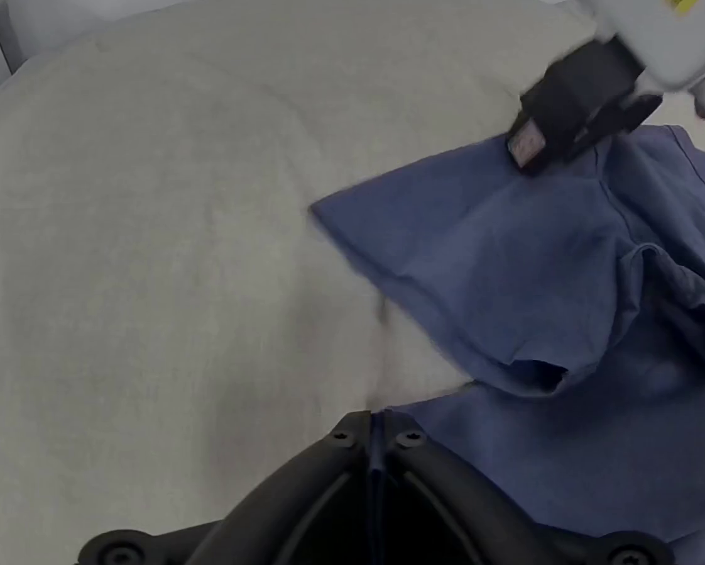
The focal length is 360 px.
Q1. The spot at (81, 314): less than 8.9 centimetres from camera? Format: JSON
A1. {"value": false}

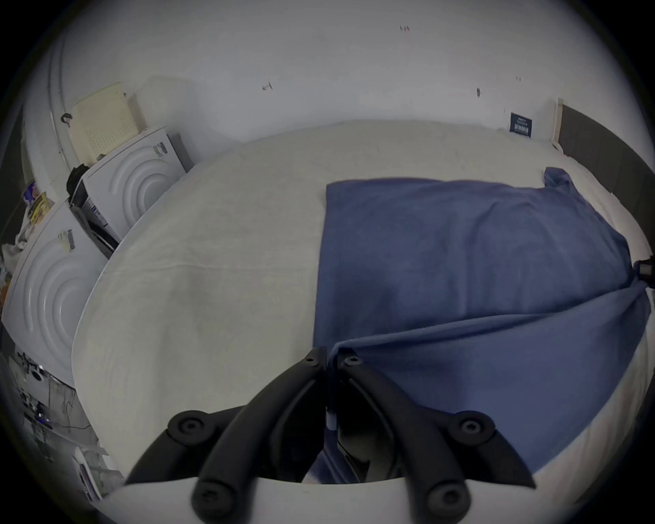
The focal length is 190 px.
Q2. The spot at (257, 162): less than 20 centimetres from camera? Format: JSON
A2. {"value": false}

